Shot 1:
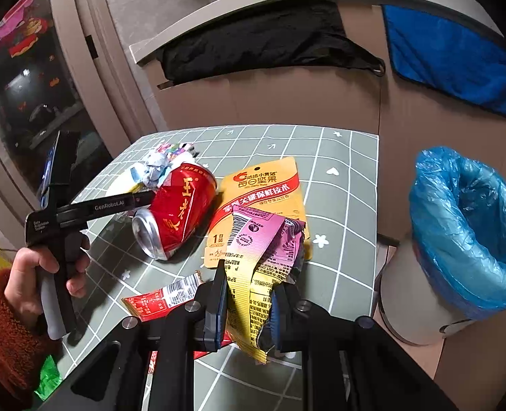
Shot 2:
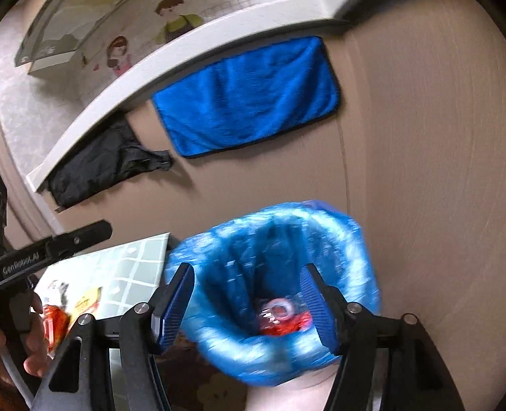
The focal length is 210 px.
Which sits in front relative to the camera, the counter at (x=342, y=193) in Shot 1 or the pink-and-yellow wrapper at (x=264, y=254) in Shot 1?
The pink-and-yellow wrapper
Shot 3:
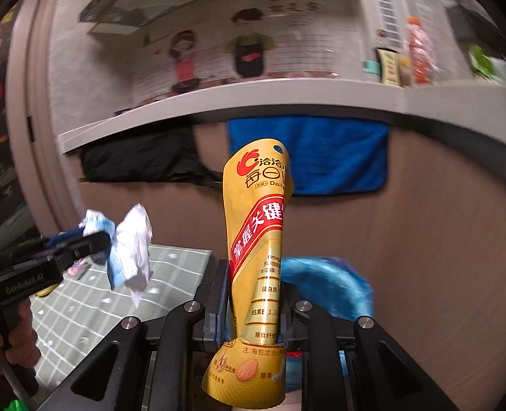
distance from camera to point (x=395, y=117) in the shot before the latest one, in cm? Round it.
20cm
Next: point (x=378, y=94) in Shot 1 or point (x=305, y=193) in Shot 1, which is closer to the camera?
Point (x=305, y=193) in Shot 1
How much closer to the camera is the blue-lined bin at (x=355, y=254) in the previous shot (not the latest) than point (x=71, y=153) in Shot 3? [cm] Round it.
51cm
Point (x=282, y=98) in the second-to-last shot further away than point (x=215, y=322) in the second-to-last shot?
Yes
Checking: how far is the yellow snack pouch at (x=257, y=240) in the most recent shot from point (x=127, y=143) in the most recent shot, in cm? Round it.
66cm
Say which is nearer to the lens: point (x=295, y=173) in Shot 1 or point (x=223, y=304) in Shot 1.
Point (x=223, y=304) in Shot 1
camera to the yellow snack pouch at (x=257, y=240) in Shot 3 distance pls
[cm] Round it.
9cm
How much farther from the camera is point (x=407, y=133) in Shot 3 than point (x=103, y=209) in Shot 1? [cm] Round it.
15cm
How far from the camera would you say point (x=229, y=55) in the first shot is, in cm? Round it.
47cm
